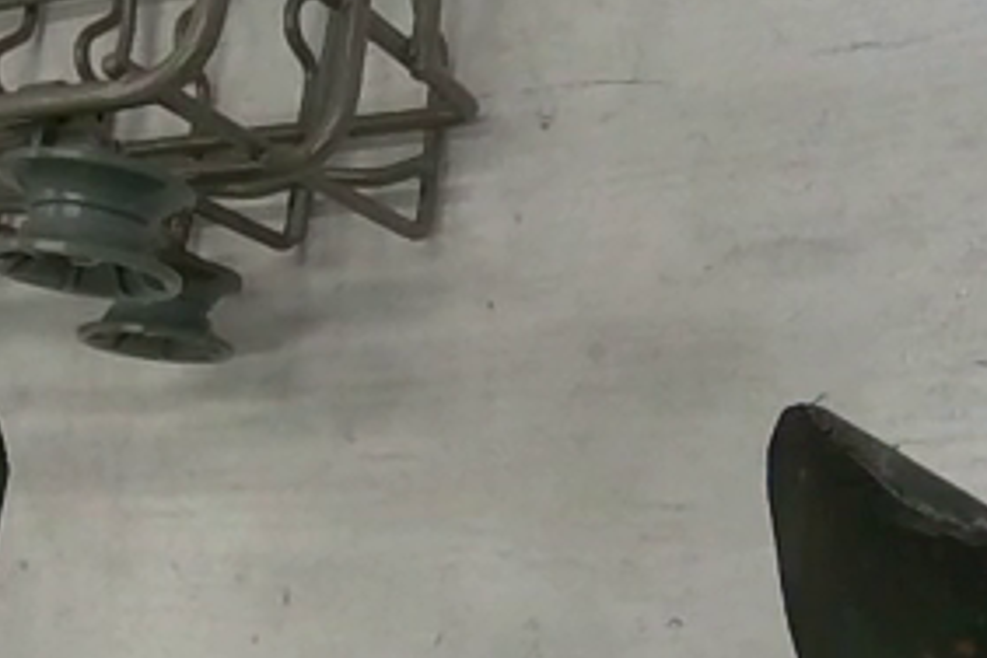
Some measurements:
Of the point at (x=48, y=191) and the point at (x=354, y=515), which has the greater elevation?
point at (x=48, y=191)
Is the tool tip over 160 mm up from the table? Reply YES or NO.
NO
